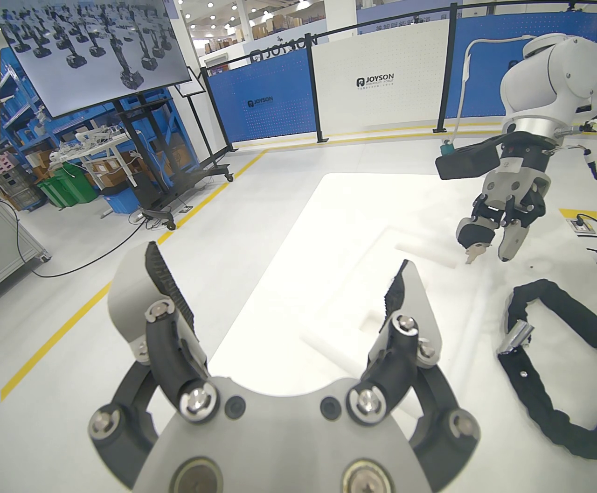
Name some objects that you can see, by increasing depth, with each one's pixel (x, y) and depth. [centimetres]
black monitor stand: [152, 200], 203.5 cm
blue metal shelf: [91, 114], 219.1 cm
white barrier panel: [392, 75], 229.2 cm
cardboard box: [114, 179], 235.7 cm
blue plastic bin: [125, 201], 241.8 cm
cardboard box: [182, 156], 283.5 cm
blue barrier panel: [272, 97], 286.7 cm
green plastic bin: [72, 178], 292.3 cm
cardboard box: [279, 21], 295.4 cm
green plastic bin: [52, 187], 304.2 cm
cardboard box: [260, 31], 311.4 cm

